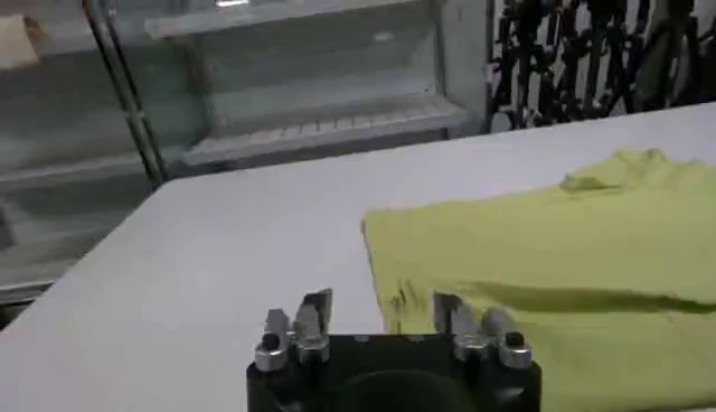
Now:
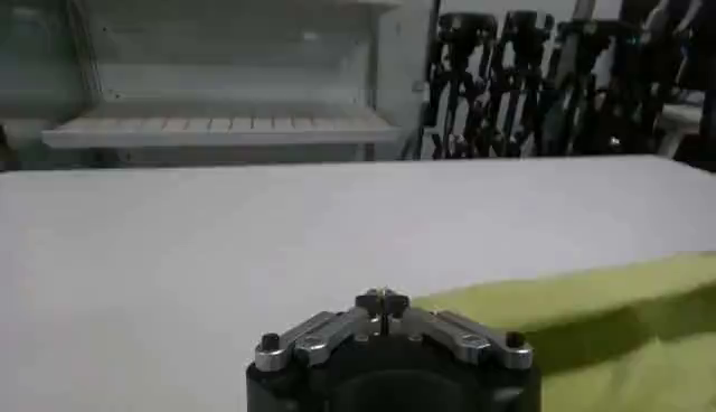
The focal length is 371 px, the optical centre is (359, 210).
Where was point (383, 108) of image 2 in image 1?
[453, 93]
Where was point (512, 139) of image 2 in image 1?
[597, 104]
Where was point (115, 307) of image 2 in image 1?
[255, 250]
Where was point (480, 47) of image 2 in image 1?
[547, 16]
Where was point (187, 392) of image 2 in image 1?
[303, 290]
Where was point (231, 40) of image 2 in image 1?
[311, 56]
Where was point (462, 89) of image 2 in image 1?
[533, 61]
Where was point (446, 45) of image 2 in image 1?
[512, 21]
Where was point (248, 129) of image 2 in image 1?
[332, 129]
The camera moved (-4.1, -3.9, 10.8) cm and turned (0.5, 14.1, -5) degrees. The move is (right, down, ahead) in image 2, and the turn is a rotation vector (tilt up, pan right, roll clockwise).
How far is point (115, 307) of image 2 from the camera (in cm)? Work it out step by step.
Match in image 1: (255, 250)
Lens distortion: small
Corrected for the turn = (255, 250) rotated by (-0.5, -14.1, 5) degrees = (143, 243)
Parallax in y = 243 - 307 = -64 px
Pixels from centre = 243 - 210 = 33 px
Depth = (focal length * move down - pixels from centre * move ahead) / parallax = (371 * (-3.9) - 33 * 10.8) / (-64) = (-1446.9 - 356.4) / (-64) = -1803.3 / (-64) = 28.2 cm
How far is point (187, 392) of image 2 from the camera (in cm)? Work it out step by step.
Match in image 1: (303, 290)
Lens distortion: small
Corrected for the turn = (303, 290) rotated by (-0.5, -14.1, 5) degrees = (196, 290)
Parallax in y = 290 - 392 = -102 px
Pixels from centre = 290 - 210 = 80 px
Depth = (focal length * move down - pixels from centre * move ahead) / parallax = (371 * (-3.9) - 80 * 10.8) / (-102) = (-1446.9 - 864) / (-102) = -2310.9 / (-102) = 22.7 cm
